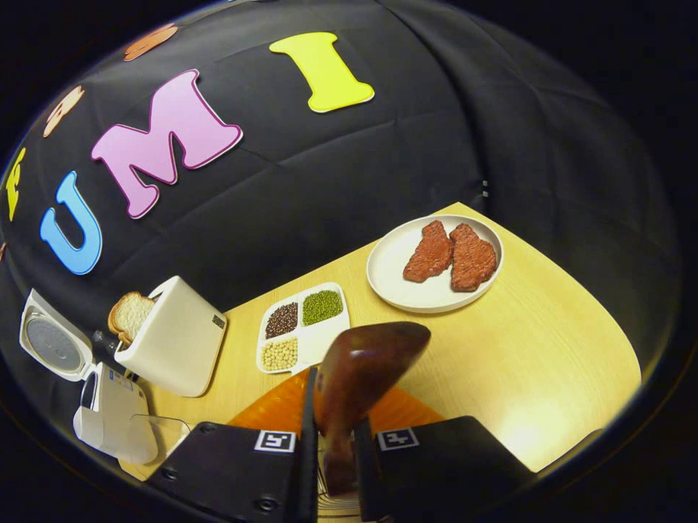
Q1. Of the two, the spot at pixel [520, 309] and the spot at pixel [346, 373], which is closest to the camera?
A1. The spot at pixel [346, 373]

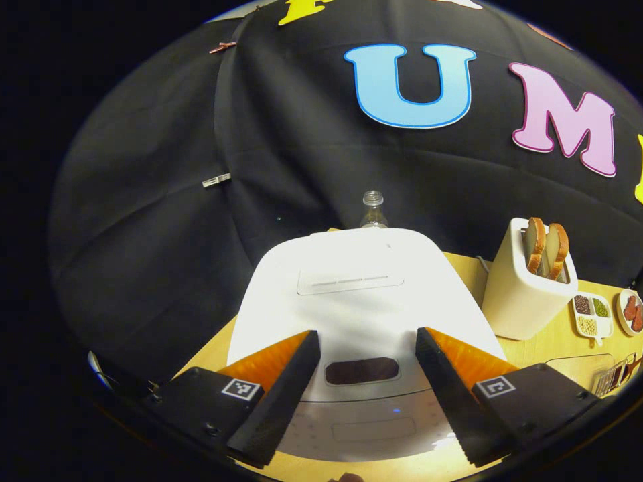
Q2. Of the two, the spot at pixel [416, 207] and the spot at pixel [319, 354], which is closest to the camera?
A2. The spot at pixel [319, 354]

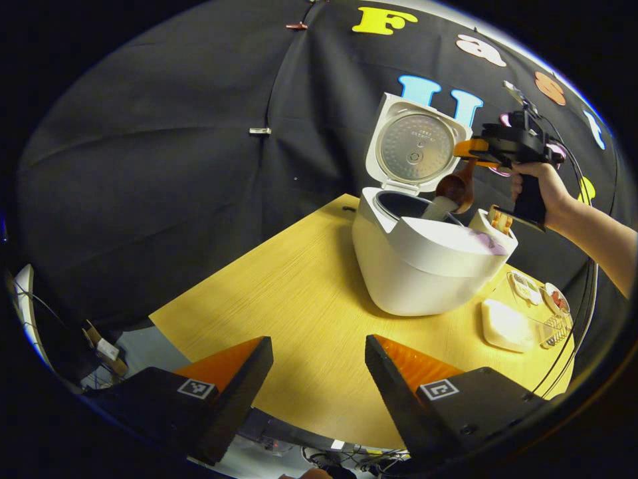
Q3. Of the two, the spot at pixel [316, 263] and the spot at pixel [246, 338], which is closest to the camera?
A3. The spot at pixel [246, 338]

